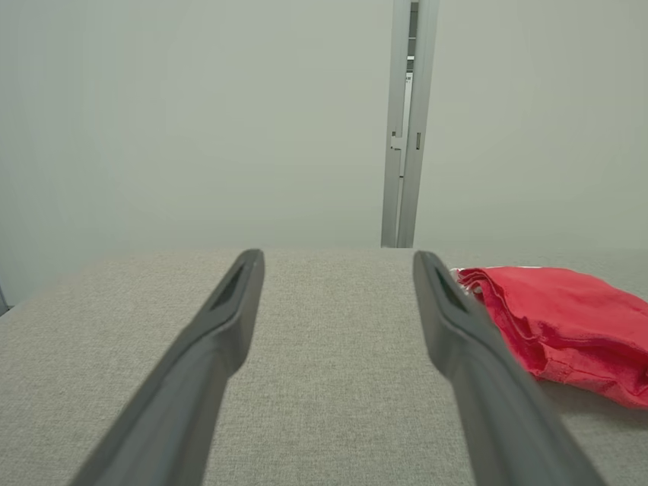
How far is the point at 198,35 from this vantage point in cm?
71.0

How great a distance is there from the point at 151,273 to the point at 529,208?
790 millimetres

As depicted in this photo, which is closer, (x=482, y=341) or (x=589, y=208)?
(x=482, y=341)

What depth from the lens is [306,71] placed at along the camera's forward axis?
735mm

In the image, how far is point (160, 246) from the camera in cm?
89.4

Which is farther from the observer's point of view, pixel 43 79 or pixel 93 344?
pixel 43 79

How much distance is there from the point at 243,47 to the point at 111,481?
797 mm

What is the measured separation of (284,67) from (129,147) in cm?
37.8

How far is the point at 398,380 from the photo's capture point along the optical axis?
0.301 metres

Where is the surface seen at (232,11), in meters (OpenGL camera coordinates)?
(-0.173, 0.440, -0.694)

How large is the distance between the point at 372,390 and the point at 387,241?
24.07 inches

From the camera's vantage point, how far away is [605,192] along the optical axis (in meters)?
0.823

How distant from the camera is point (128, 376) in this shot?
311 mm

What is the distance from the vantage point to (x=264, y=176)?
2.696 feet

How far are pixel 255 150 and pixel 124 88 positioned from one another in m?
0.291

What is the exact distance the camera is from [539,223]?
85.5cm

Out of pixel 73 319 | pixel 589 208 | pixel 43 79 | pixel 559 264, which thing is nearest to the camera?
pixel 73 319

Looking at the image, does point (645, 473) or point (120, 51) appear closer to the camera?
point (645, 473)

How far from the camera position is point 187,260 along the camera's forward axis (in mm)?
523

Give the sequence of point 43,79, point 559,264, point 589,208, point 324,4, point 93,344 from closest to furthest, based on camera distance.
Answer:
point 93,344
point 559,264
point 324,4
point 43,79
point 589,208

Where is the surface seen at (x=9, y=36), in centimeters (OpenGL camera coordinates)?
(-63.0, 41.4, -70.9)

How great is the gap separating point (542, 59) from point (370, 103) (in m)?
0.345

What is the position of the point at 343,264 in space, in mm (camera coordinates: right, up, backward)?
(27, -28, -500)
